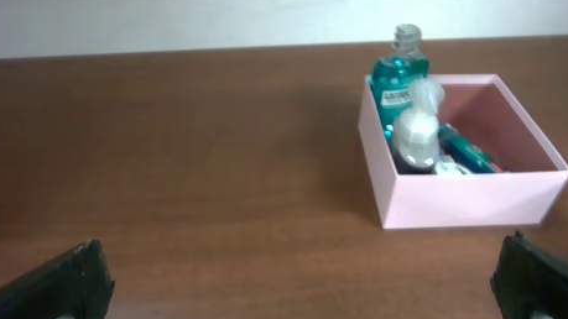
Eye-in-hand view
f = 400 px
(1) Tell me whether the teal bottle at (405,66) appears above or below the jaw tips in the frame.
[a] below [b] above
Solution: b
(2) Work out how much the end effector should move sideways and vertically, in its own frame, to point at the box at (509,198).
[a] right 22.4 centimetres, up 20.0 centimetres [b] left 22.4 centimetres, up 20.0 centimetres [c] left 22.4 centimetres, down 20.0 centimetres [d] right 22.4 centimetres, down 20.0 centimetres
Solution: d
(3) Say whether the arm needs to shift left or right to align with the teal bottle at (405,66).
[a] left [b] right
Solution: b
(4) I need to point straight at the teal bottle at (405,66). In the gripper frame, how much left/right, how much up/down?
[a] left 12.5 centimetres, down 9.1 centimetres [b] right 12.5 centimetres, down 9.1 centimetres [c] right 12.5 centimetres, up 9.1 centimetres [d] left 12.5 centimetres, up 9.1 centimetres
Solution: b
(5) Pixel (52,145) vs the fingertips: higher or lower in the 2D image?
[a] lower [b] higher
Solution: b
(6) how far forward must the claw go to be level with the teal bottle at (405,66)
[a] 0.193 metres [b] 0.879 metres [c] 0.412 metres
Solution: c
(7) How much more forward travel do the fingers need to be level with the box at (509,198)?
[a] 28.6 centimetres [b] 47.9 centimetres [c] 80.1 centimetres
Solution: a
